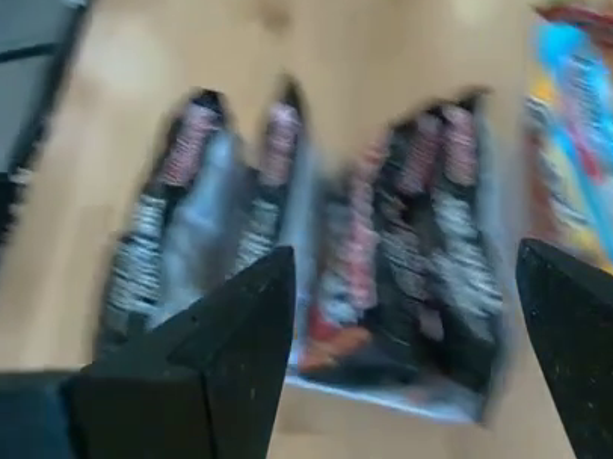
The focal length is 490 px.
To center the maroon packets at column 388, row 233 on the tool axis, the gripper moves 0.003m right and 0.036m down.
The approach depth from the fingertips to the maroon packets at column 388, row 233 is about 0.092m.
